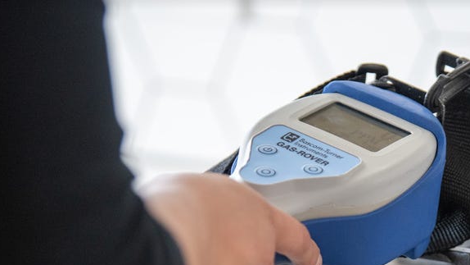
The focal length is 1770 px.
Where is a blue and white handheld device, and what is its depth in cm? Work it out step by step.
Pixel: (350, 171)
Edges: (252, 129), (437, 207)
Size in the image = √((437 - 252)² + (207 - 129)²) = 201 px
Actual size ≈ 12.1 cm
Depth = focal length · actual size / size in the image = 1770 · 12.1 / 201 = 106.6 cm
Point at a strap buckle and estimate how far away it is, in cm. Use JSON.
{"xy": [463, 79], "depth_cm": 112.6}
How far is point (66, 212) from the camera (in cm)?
78.2
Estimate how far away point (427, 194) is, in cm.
108.4
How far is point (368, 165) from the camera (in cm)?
105.1
